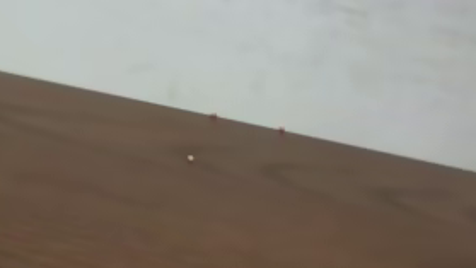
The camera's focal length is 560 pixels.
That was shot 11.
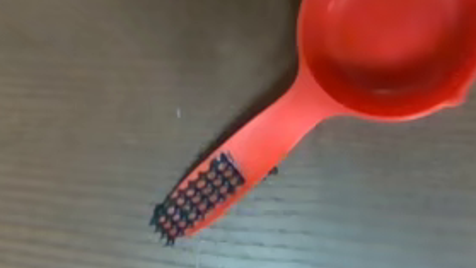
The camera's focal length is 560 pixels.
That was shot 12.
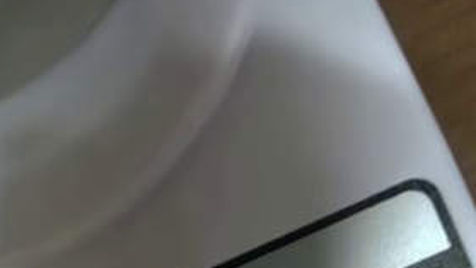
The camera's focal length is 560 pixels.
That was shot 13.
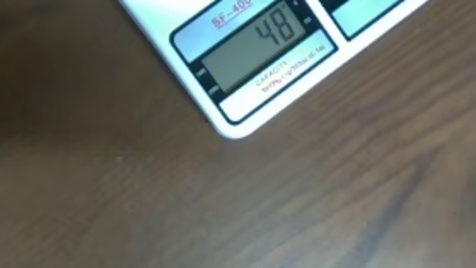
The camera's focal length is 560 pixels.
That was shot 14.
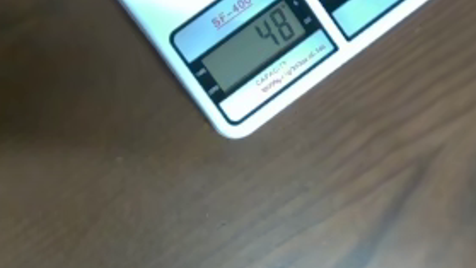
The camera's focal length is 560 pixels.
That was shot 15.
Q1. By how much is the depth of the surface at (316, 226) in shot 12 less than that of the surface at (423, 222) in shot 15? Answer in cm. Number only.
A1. 6.0

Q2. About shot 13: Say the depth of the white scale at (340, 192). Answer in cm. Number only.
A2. 10.8

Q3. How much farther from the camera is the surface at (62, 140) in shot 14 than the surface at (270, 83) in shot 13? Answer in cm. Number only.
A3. 17.2

